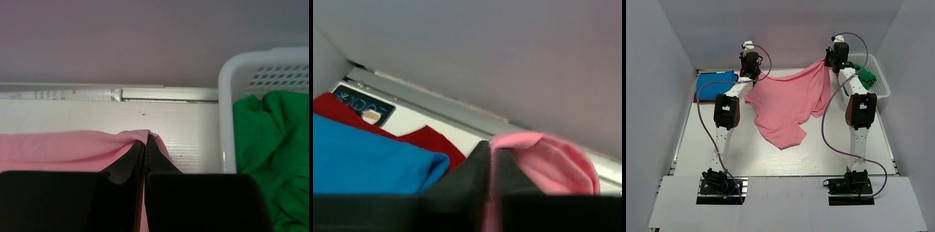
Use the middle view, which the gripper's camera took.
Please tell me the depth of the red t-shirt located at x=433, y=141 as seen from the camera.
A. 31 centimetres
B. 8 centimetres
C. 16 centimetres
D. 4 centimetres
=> A
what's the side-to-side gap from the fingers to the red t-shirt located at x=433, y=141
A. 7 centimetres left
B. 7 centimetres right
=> A
